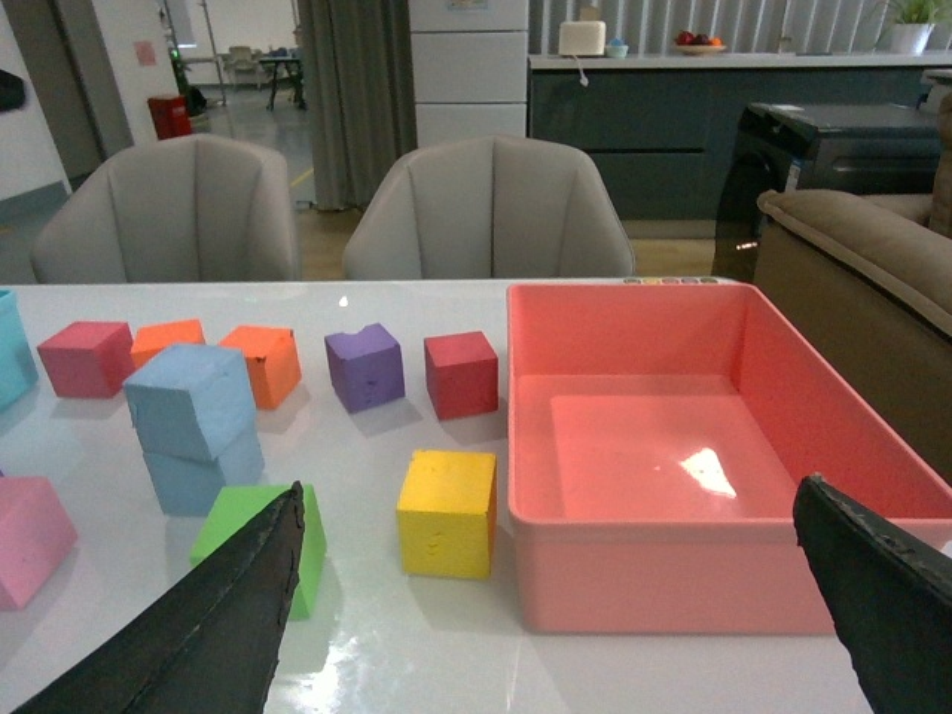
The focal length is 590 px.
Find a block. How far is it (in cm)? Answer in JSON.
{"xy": [448, 497], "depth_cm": 38.5}
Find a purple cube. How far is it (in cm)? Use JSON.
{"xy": [365, 360], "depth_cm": 56.1}
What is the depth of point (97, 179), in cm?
109.1
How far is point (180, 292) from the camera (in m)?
0.87
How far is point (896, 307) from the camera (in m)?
1.09
